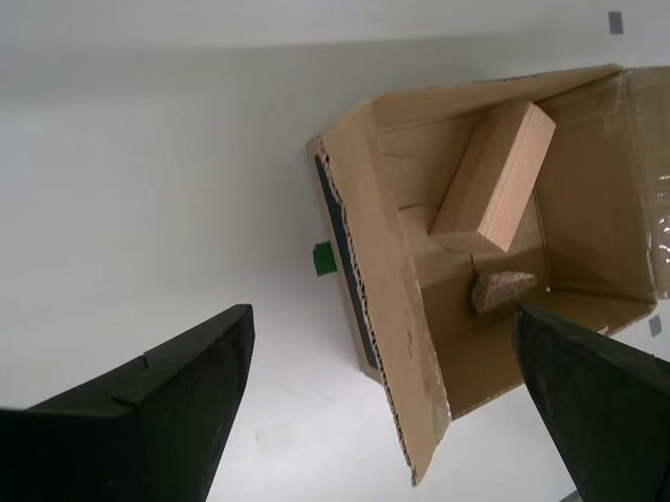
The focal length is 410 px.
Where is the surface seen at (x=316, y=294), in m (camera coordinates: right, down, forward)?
(-0.021, 0.030, 0.327)

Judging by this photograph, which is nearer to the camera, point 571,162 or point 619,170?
point 619,170

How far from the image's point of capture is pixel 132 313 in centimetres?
27.6

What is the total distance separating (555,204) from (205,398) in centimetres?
40.3

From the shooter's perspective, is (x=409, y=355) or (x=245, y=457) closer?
(x=409, y=355)

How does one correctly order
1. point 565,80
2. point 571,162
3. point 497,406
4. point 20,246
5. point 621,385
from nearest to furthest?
point 621,385 < point 20,246 < point 565,80 < point 571,162 < point 497,406

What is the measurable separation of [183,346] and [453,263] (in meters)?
0.320

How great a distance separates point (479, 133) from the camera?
364 millimetres

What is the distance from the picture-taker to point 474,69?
0.388 m

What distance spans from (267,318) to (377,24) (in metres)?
0.261

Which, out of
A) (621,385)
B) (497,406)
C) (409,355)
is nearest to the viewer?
(621,385)

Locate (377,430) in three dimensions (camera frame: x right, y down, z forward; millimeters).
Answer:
(30, 150, 354)

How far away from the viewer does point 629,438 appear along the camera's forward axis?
0.068m

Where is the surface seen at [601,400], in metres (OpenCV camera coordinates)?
(0.047, 0.026, 0.074)

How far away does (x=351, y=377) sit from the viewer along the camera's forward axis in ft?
1.121

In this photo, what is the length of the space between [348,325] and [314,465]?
11.7 centimetres

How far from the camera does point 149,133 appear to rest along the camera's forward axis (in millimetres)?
277

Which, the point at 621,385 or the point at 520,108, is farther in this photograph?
the point at 520,108

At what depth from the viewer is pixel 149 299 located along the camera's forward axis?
0.280 m

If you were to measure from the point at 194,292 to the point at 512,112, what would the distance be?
0.950ft

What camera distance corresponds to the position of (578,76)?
307 millimetres

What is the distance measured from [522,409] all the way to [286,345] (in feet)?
0.877

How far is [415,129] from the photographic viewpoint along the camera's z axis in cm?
35.1
